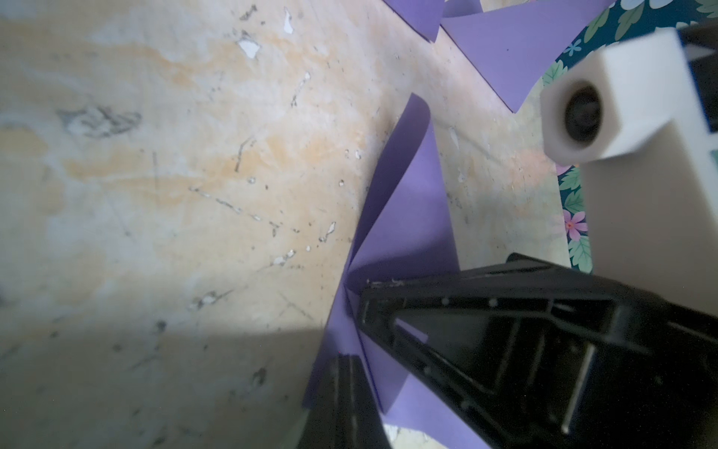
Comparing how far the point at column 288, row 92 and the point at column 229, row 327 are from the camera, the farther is the point at column 288, row 92.
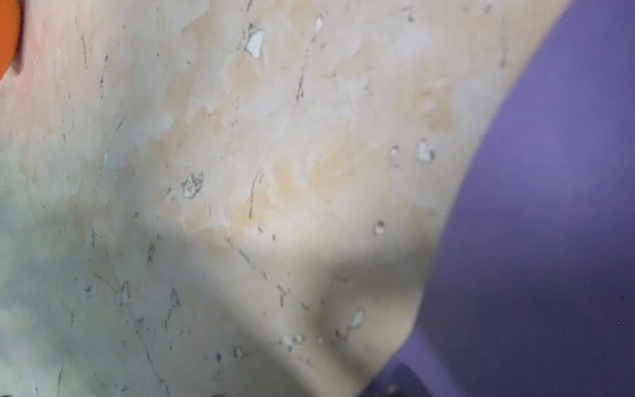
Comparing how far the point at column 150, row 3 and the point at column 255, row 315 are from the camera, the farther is the point at column 150, row 3.
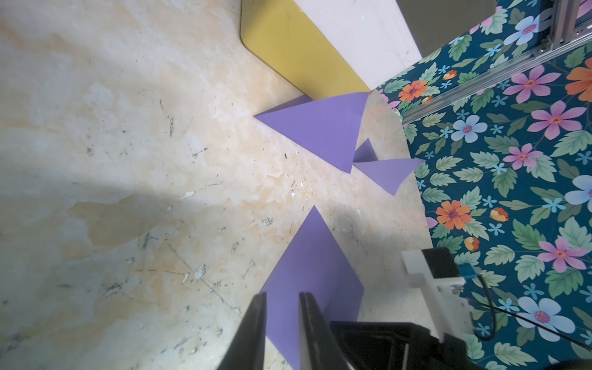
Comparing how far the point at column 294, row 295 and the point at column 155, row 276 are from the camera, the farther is the point at column 294, row 295.
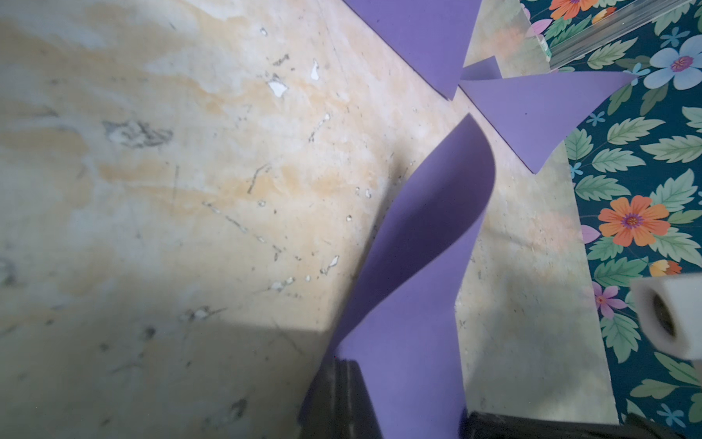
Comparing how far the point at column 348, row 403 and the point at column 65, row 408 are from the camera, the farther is the point at column 348, row 403.
